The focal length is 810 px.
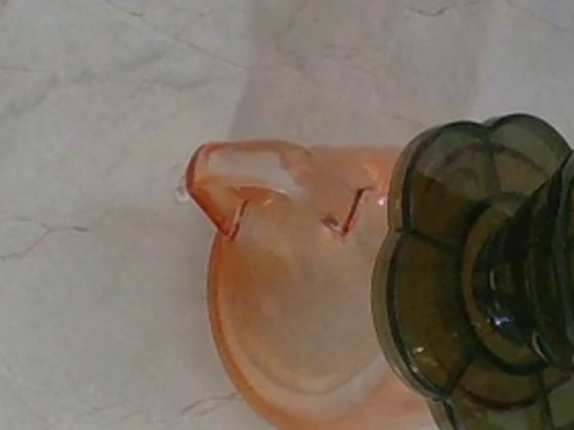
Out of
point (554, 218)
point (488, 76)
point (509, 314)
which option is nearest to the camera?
point (554, 218)

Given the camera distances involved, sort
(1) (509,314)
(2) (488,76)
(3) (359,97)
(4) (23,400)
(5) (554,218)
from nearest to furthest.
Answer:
(5) (554,218), (1) (509,314), (4) (23,400), (3) (359,97), (2) (488,76)

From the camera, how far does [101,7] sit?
0.860 ft

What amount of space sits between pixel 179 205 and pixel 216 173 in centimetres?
5.6

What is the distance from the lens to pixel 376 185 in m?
0.22

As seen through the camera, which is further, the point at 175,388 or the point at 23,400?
the point at 175,388

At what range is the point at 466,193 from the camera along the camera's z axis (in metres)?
0.21

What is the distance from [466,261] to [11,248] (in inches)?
5.06

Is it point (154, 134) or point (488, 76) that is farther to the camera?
point (488, 76)

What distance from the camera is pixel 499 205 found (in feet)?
0.71

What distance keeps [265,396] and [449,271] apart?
0.09m

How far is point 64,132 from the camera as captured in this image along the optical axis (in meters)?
0.25

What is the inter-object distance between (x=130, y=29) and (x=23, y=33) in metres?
0.04

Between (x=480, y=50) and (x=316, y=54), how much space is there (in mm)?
99

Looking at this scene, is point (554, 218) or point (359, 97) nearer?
point (554, 218)

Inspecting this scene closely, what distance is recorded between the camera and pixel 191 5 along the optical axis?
0.28 m

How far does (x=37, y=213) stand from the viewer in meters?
0.24

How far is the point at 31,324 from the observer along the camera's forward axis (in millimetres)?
232

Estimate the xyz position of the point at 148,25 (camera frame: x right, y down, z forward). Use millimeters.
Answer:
(-46, -64, 272)

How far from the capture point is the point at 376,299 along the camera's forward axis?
195 mm

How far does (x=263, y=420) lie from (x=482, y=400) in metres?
0.09

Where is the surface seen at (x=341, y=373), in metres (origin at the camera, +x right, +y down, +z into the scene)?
(0.018, 0.053, 0.270)

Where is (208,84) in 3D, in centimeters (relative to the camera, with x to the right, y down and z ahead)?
(-2.7, -4.5, 28.1)
